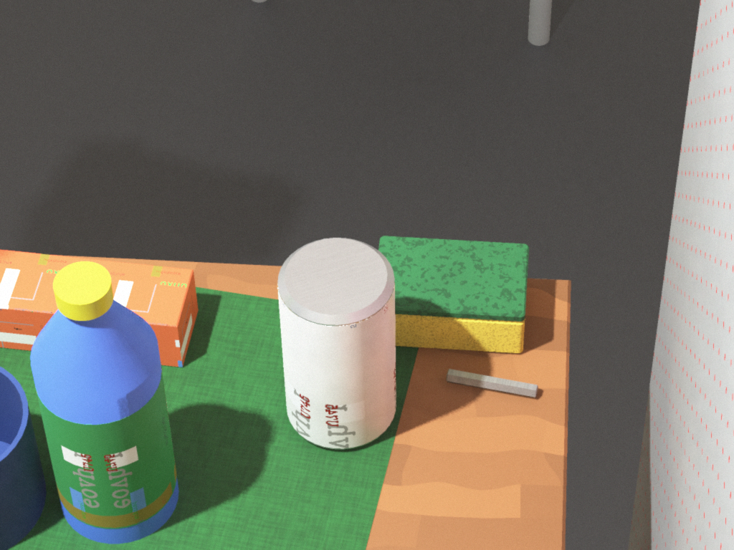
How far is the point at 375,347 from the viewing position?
1.194 metres

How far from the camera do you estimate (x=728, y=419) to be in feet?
3.042

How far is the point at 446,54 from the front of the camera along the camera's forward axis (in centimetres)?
273.9

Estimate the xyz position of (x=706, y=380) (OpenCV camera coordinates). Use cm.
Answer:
(16.7, 5.2, 103.7)

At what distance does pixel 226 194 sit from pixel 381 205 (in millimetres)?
191

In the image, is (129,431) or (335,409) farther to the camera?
(335,409)

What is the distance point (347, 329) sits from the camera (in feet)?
3.838

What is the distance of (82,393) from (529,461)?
0.285 meters

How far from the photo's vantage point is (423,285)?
50.90 inches

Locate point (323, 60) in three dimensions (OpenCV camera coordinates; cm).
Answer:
(-5.6, -27.9, 273.5)

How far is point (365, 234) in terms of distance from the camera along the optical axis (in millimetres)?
2528

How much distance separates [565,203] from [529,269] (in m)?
0.119

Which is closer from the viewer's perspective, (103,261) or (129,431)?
(129,431)

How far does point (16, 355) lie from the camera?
1.309m

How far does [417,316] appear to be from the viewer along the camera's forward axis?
4.217 ft

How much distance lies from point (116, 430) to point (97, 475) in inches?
1.61

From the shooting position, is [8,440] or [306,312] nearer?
[306,312]

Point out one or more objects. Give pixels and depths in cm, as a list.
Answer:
- sponge [458, 293]: 128.8 cm
- can [338, 341]: 117.7 cm
